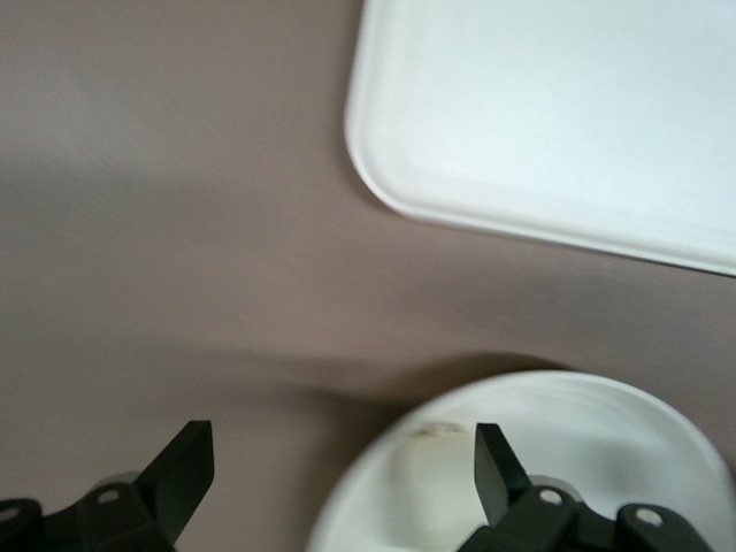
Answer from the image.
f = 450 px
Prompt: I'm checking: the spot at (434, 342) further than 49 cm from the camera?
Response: no

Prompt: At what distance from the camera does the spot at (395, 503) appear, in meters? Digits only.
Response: 0.204

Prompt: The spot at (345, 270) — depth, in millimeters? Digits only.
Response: 199

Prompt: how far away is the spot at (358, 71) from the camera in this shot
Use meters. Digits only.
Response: 0.184

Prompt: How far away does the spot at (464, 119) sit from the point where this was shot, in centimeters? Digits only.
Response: 18.9

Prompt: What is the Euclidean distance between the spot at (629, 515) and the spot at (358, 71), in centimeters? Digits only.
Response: 17.5

